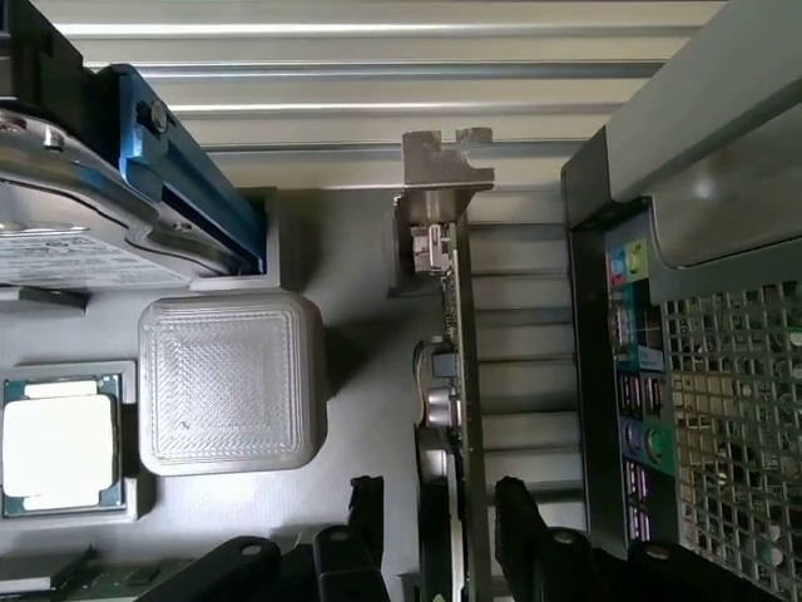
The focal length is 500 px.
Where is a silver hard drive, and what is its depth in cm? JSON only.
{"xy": [74, 233], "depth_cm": 11.8}
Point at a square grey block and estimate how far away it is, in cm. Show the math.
Location: (224, 384)
Edge pixels: (138, 387), (325, 377)
Size in pixels = √((325 - 138)² + (387 - 377)²) = 187 px
Real size ≈ 2.9 cm
Depth = focal length · real size / size in pixels = 500 · 2.9 / 187 = 7.8 cm
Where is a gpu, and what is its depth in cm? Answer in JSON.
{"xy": [459, 376], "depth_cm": 14.2}
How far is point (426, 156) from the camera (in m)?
0.103
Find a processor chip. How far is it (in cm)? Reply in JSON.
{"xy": [57, 444], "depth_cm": 19.4}
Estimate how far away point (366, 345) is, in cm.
22.0
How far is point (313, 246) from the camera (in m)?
0.223
